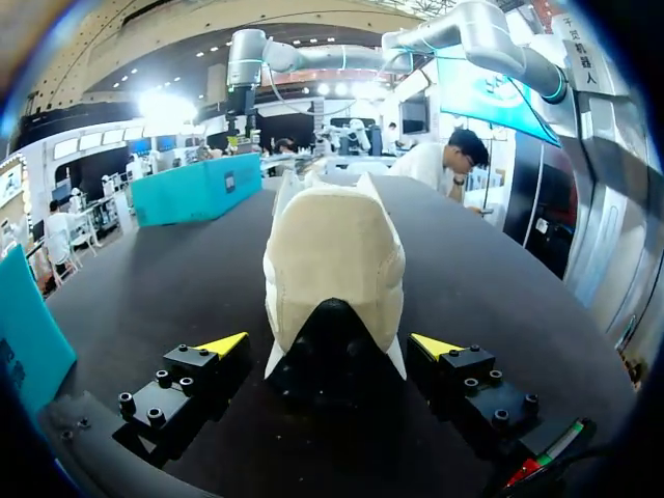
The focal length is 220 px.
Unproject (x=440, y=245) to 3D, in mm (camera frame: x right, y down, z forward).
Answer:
(174, -14, 315)

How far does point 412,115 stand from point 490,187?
13.224 feet

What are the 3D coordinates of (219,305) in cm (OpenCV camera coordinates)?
(-11.3, 5.3, 20.1)

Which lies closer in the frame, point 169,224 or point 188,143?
point 169,224

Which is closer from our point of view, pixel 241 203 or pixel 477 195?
pixel 241 203

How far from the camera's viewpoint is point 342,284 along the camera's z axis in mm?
81

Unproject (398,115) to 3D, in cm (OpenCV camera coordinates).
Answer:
(188.3, -378.2, 492.1)

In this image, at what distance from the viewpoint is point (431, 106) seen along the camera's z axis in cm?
406.9

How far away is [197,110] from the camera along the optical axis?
15.643ft

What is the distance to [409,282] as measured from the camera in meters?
0.232

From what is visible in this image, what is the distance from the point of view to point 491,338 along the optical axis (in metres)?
0.147

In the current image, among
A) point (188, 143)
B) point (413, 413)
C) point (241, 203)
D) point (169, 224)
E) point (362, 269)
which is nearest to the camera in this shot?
point (362, 269)

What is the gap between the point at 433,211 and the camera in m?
0.475

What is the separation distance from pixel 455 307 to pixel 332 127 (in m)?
3.429

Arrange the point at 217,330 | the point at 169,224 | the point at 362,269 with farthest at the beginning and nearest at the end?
the point at 169,224 → the point at 217,330 → the point at 362,269

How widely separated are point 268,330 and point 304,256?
0.121 meters

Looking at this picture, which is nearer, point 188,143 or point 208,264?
point 208,264

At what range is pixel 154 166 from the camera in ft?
13.567

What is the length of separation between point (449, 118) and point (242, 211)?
464.7cm

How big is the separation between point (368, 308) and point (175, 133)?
7177 millimetres

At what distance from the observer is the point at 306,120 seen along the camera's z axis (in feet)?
16.950

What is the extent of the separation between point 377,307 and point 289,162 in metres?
2.833

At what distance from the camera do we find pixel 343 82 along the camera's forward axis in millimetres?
4912
